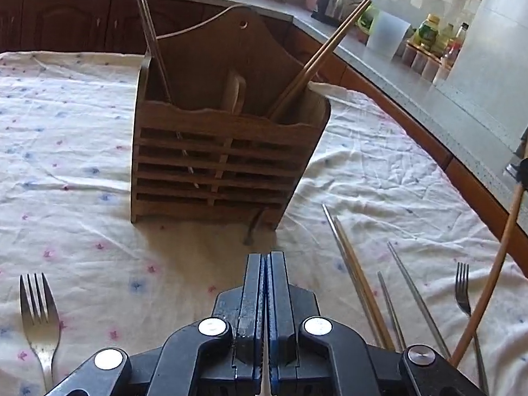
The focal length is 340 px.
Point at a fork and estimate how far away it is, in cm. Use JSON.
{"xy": [40, 321], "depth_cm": 17.8}
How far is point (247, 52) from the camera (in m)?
0.274
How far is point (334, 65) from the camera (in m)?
1.007
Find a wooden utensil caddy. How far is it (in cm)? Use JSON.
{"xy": [209, 159], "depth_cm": 26.1}
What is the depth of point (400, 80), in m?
0.868
